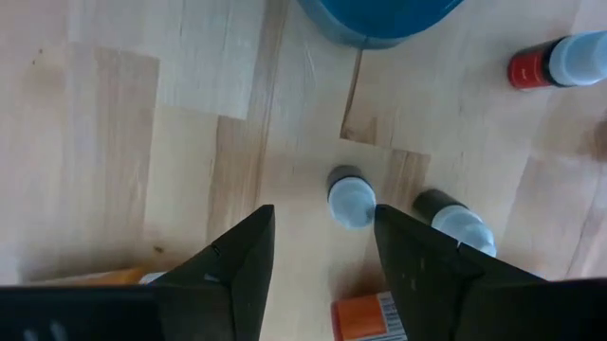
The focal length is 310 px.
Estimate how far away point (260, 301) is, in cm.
8.5
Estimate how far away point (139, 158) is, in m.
0.149
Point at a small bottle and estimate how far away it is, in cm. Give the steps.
Pixel: (563, 62)
Opposite edges: (556, 40), (559, 87)
Apparent size = sqrt((559 - 556)^2 + (87 - 40)^2) = 47 px
Physical size: about 1.6 cm
Distance = focal length * physical size / apparent size = 310 * 1.6 / 47 = 10.6 cm
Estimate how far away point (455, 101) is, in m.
0.138
